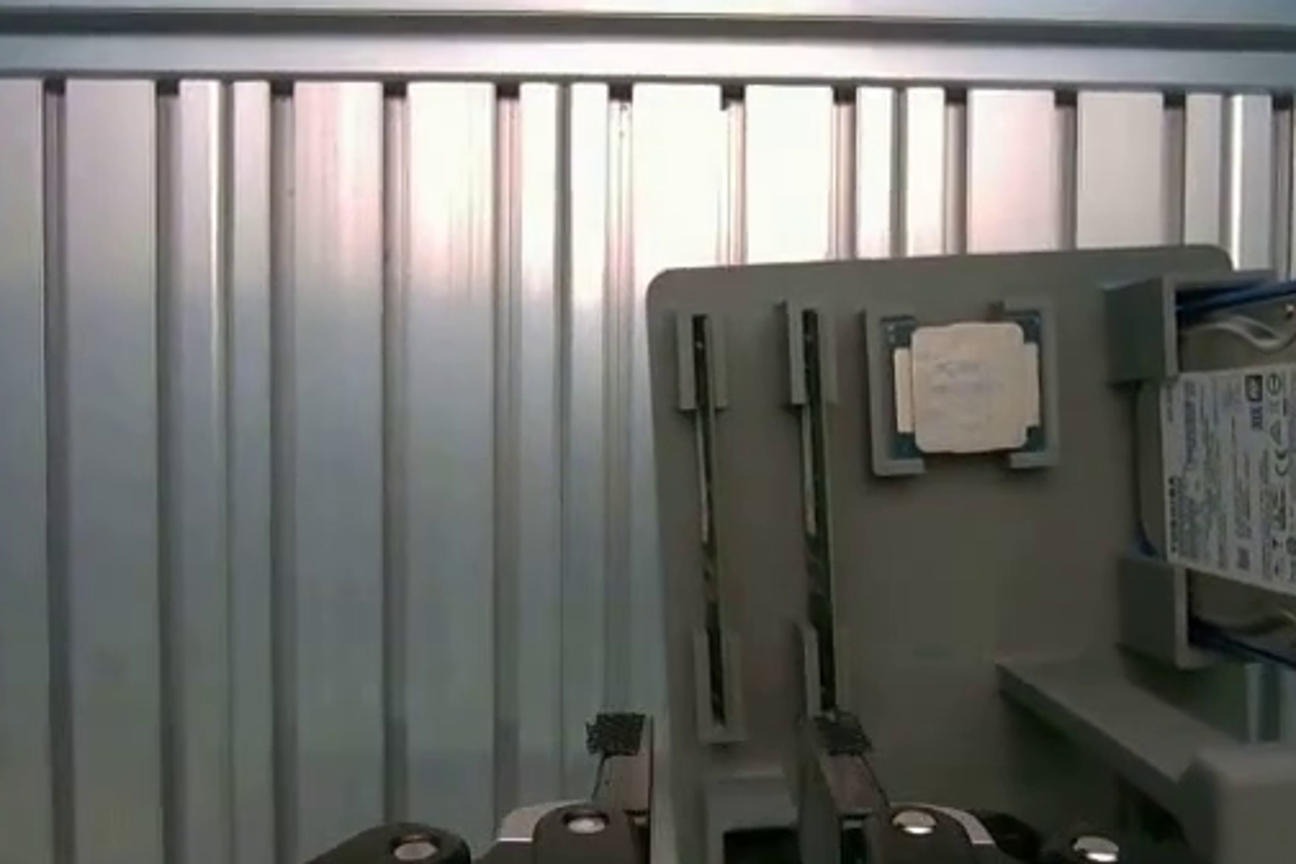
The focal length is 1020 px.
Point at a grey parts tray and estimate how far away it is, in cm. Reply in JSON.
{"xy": [824, 541], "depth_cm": 33.8}
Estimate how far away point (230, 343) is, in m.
0.36
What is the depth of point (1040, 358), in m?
0.34
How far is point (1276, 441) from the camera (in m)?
0.27
